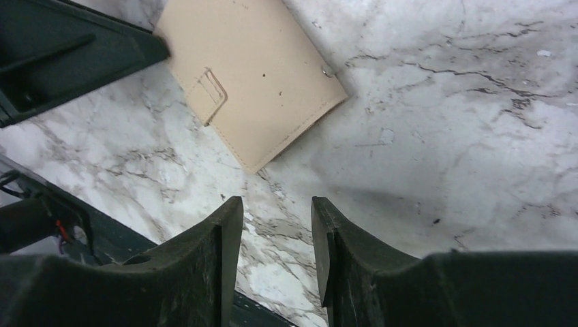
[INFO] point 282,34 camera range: 13.6 cm
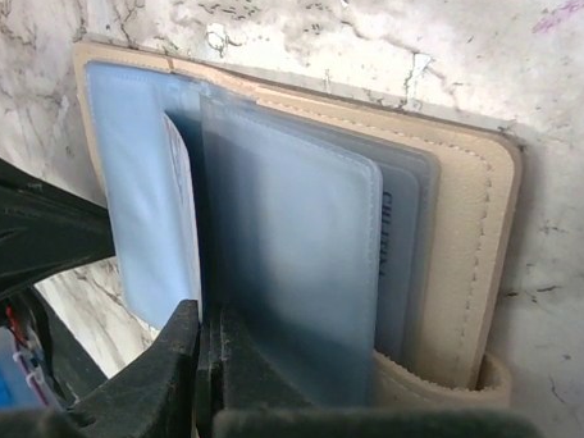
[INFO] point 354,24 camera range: 10.6 cm
